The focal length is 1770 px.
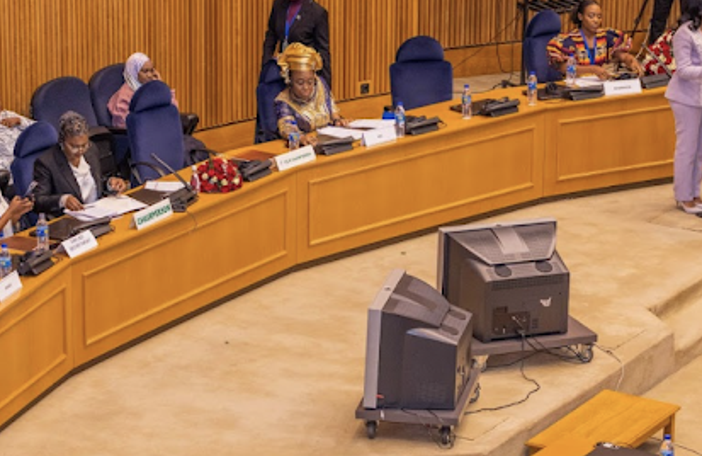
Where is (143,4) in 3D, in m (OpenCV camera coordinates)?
(-1.41, -1.52, 11.95)

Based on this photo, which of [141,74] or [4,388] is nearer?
[4,388]

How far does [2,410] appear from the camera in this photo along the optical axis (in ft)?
26.4

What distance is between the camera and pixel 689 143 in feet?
36.6

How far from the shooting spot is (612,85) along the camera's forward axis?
1166cm

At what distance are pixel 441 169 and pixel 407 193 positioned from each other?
305 mm

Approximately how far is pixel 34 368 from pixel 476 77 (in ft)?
24.2

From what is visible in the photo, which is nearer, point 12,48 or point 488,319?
point 488,319

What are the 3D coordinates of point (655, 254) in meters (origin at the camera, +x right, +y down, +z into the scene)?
(1.83, 0.16, 10.72)

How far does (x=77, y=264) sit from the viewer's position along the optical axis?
8.65m

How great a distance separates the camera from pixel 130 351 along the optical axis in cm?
914

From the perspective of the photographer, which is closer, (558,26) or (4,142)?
(4,142)

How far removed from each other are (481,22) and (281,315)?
5.84 m

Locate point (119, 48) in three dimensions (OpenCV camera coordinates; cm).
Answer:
(-156, -121, 1184)

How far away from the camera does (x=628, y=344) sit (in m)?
9.27

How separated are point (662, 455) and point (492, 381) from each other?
1.98 m

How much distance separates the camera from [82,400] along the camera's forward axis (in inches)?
335

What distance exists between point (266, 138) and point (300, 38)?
92 centimetres

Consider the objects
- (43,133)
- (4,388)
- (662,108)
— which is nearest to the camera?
(4,388)

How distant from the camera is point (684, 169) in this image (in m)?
11.2

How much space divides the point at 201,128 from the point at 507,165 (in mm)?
2365

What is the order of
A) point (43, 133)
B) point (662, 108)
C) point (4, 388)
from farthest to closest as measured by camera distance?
point (662, 108) > point (43, 133) > point (4, 388)

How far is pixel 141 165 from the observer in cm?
1038
